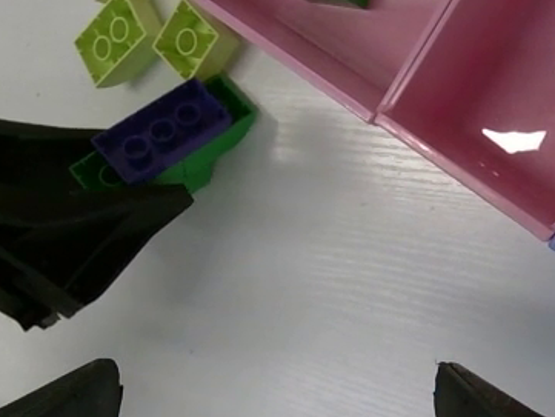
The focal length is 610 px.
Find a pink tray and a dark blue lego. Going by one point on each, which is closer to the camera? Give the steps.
Pink tray: at (466, 31), depth ≈ 22.1 cm
Dark blue lego: at (159, 136), depth ≈ 30.4 cm
Compare the depths: 22.1 < 30.4
Closer: pink tray
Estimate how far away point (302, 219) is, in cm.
32.0
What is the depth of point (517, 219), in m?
0.199
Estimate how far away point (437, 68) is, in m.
0.223
